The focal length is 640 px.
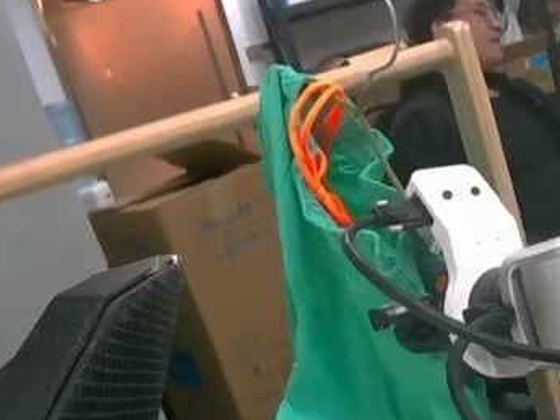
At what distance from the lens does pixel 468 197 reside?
343 mm

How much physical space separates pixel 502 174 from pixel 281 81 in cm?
31.3

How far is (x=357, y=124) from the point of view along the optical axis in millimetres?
387

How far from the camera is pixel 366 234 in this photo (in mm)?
355

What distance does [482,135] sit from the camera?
1.977ft

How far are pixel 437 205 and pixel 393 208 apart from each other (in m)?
0.024

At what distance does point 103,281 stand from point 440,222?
0.855ft

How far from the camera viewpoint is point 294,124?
372 millimetres

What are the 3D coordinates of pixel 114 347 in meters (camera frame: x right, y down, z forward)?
(-0.020, 0.017, 0.079)

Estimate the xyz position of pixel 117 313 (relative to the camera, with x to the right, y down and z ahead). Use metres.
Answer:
(-0.020, 0.013, 0.081)

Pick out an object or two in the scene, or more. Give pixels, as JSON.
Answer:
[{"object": "seated person", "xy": [523, 119]}]

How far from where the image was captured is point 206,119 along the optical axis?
1.754 feet

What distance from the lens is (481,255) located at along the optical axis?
12.57 inches

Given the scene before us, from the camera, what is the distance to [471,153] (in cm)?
61.8

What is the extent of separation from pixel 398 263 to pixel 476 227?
0.053m
